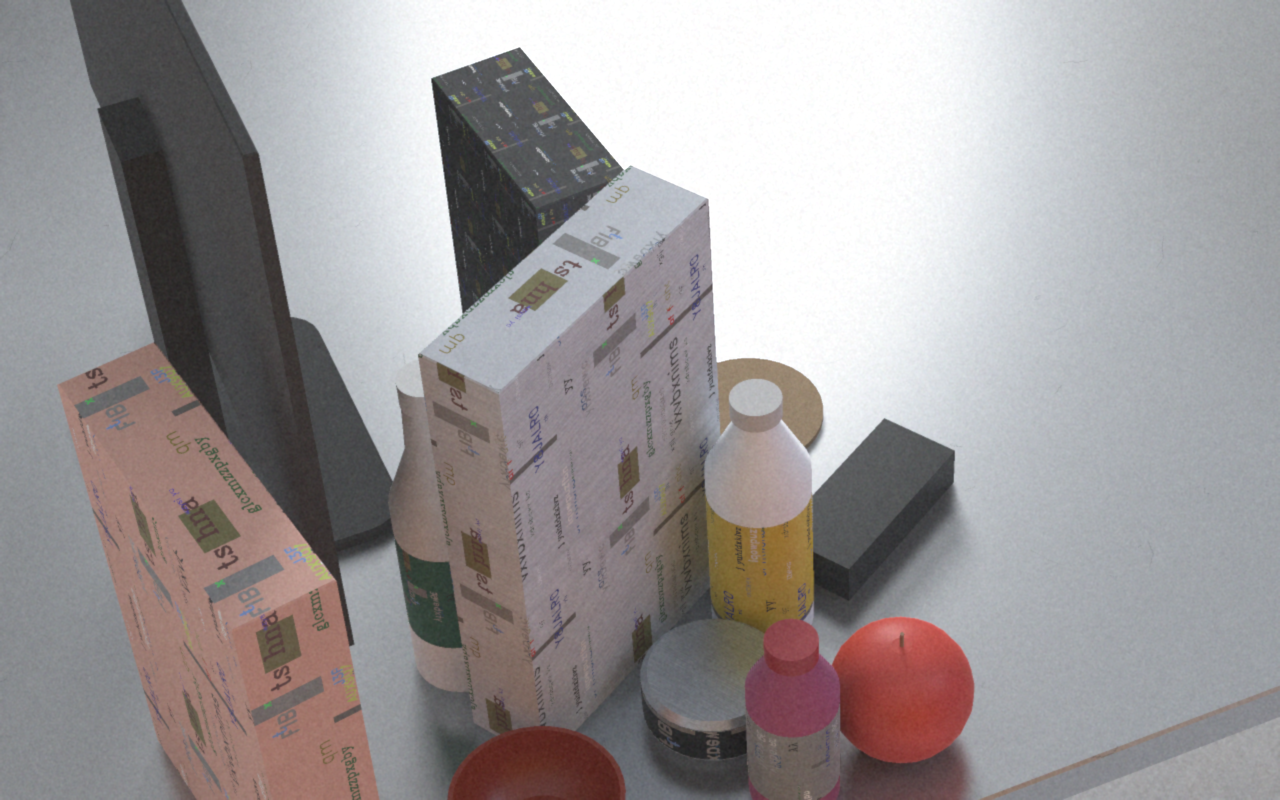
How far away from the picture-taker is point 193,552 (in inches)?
51.15

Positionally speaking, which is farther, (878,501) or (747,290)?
(747,290)

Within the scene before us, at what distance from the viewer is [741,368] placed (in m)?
1.790

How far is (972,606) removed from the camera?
163.5 cm

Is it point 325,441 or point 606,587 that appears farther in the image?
point 325,441

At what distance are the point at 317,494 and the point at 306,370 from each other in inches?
15.96

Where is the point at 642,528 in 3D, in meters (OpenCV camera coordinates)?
(0.001, 0.074, 1.549)

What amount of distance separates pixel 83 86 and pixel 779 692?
873 millimetres

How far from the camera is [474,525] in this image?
145.1cm

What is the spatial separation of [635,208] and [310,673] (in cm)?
31.8

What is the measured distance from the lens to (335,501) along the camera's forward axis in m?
1.714

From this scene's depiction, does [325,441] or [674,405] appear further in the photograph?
[325,441]

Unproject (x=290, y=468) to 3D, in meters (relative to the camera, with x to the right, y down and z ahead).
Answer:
(-0.188, 0.037, 1.451)

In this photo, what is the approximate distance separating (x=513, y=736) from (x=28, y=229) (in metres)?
0.629

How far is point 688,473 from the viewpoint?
1.570m

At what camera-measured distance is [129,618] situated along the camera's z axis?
4.919 ft

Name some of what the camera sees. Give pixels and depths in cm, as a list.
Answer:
- can (700, 687): 155.6 cm
- block (875, 504): 166.1 cm

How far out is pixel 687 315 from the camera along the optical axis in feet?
4.892
